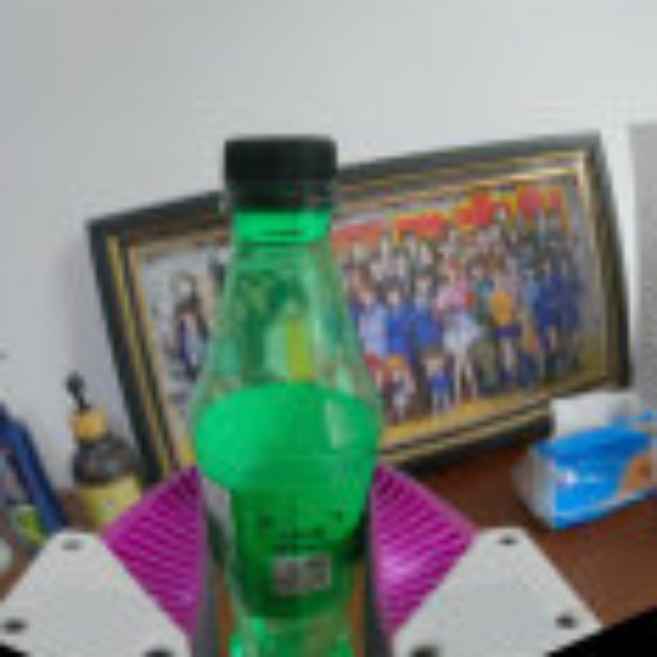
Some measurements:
- please estimate depth for the spot at pixel (586, 47)
a. 39.5 in
b. 21.6 in
- b
- Tell me if the spot at pixel (452, 126) is farther away than the spot at pixel (126, 238).
a. No
b. Yes
- b
- How much distance separates the camera from the spot at pixel (452, 294)?
a. 43.8 in
b. 21.3 in
- b
- Depth reading at the spot at pixel (581, 485)?
a. 28.8 in
b. 15.6 in
c. 8.5 in
- b
- Quick sanity check: the spot at pixel (2, 98) more than 10 in out from the camera?
a. Yes
b. No
- a
